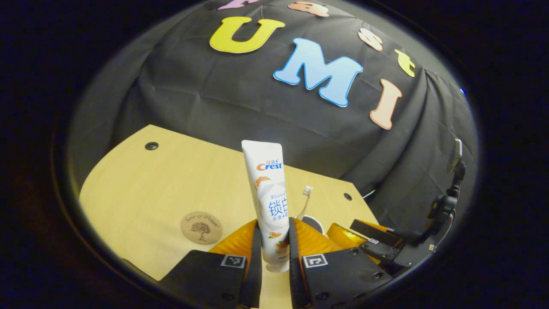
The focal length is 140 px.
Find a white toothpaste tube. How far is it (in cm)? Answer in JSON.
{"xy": [262, 152], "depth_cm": 10.3}
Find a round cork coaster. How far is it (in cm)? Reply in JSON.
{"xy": [200, 224], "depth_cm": 26.0}
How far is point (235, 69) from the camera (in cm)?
49.9
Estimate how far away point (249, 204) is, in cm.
38.4
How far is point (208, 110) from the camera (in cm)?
57.0
